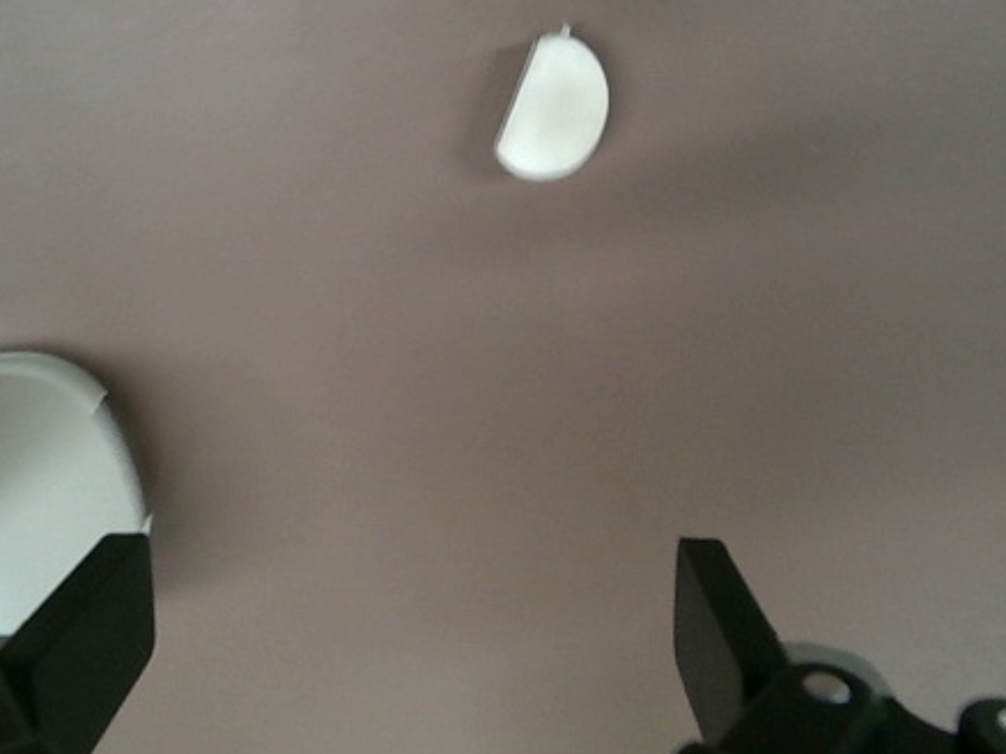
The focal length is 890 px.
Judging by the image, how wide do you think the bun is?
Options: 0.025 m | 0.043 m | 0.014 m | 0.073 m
0.043 m
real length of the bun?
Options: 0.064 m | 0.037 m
0.064 m
